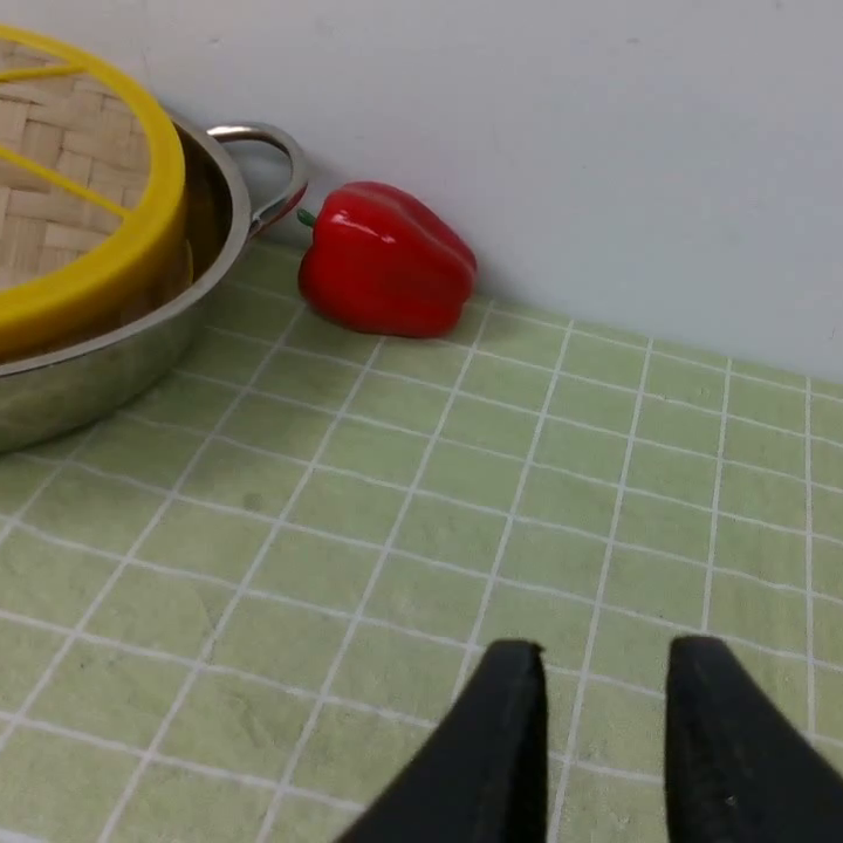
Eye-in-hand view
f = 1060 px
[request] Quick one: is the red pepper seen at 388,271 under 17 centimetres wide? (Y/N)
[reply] Y.
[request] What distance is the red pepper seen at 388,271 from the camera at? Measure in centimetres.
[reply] It's roughly 55.1 centimetres from the lens.
